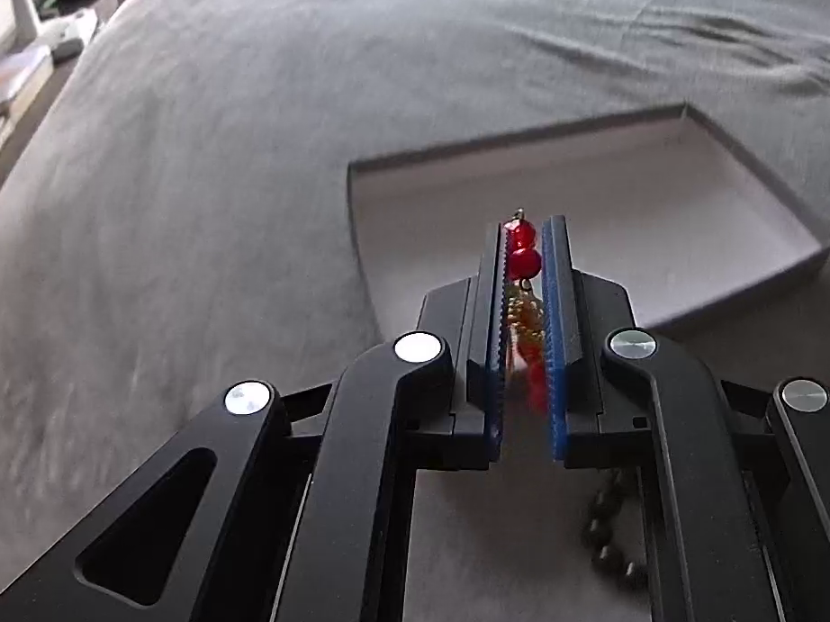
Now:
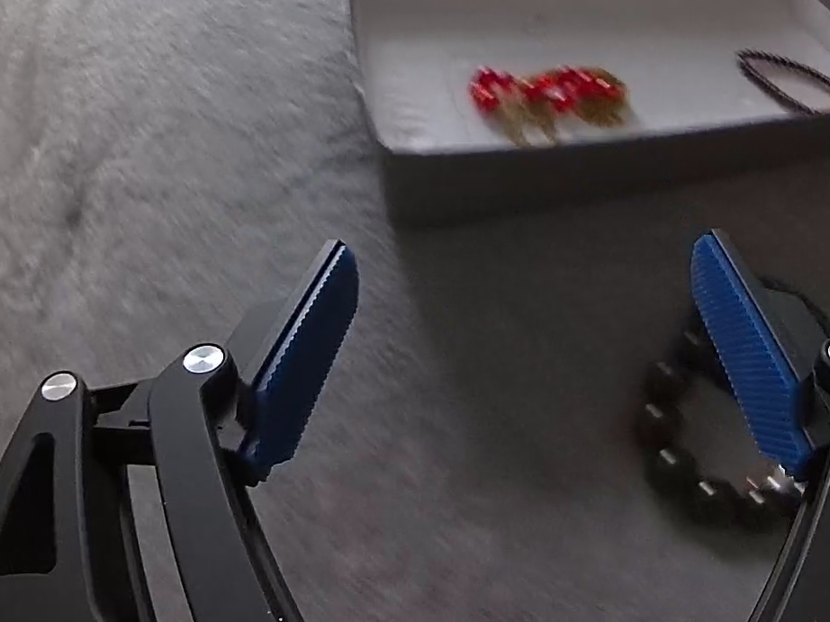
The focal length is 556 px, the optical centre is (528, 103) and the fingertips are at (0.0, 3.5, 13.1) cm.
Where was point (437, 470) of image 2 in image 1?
[462, 569]
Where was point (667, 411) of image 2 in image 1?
[603, 524]
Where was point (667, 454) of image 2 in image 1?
[605, 549]
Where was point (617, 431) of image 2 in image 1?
[571, 538]
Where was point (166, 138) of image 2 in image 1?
[237, 363]
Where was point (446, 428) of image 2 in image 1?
[464, 544]
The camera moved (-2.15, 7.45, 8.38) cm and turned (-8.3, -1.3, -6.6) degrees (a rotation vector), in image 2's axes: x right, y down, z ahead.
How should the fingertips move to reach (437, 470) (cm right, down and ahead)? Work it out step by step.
Same point in image 1: (462, 569)
Lens distortion: too large to triangulate
Depth: about 12.2 cm
Right of the camera: about -2.4 cm
Down from the camera: about 9.7 cm
Offset = (right, down, depth) - fingertips = (-2.4, 9.7, 12.2) - (0.0, 3.5, 13.1) = (-2.4, 6.2, -0.9) cm
If I closed now, would that point be between the fingertips? no
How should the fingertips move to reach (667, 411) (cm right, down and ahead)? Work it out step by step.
Same point in image 1: (603, 524)
Lens distortion: too large to triangulate
Depth: about 13.5 cm
Right of the camera: about 3.9 cm
Down from the camera: about 8.6 cm
Offset = (right, down, depth) - fingertips = (3.9, 8.6, 13.5) - (0.0, 3.5, 13.1) = (3.9, 5.1, 0.4) cm
If I closed now, would that point be between the fingertips? no
